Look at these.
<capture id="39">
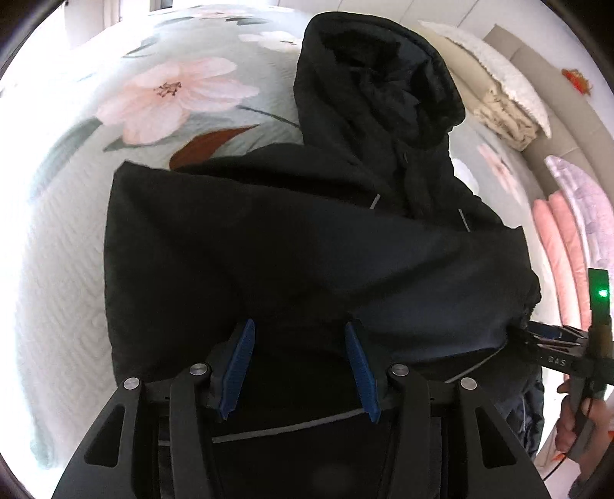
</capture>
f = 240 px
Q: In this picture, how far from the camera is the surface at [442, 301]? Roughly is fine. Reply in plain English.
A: In this image, the depth of the surface at [442, 301] is roughly 0.14 m.
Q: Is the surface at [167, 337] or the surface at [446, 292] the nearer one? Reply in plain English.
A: Looking at the surface at [167, 337] and the surface at [446, 292], the camera sits closer to the surface at [167, 337].
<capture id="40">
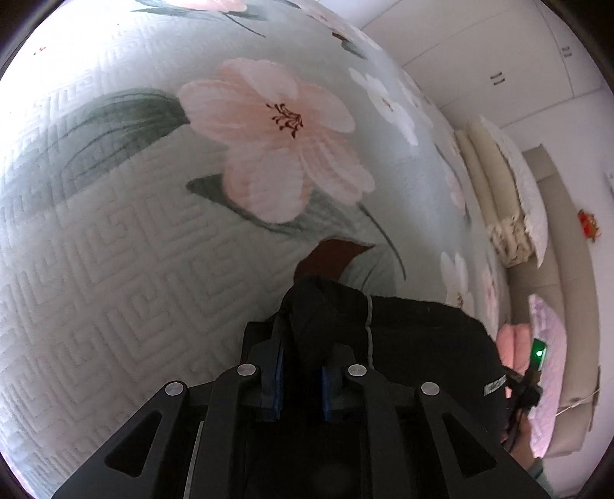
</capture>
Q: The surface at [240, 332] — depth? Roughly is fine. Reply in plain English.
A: The distance between the lens and the surface at [240, 332] is 0.14 m.
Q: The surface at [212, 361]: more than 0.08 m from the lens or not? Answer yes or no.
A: Yes.
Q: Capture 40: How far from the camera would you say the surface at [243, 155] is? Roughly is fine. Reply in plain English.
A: Judging by eye, the surface at [243, 155] is 0.16 m from the camera.
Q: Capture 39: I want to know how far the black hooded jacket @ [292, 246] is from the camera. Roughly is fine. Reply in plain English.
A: The distance from the camera to the black hooded jacket @ [292, 246] comes out to 0.13 m.
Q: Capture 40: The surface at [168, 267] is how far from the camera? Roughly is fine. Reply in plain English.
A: Judging by eye, the surface at [168, 267] is 0.12 m from the camera.
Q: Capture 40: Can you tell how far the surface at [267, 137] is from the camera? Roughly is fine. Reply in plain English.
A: Along the camera's viewing axis, the surface at [267, 137] is 0.18 m out.
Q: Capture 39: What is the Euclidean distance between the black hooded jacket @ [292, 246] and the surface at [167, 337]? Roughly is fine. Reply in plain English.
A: The distance separating the black hooded jacket @ [292, 246] and the surface at [167, 337] is roughly 0.09 m.
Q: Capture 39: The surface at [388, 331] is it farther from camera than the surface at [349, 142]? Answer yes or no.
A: No.
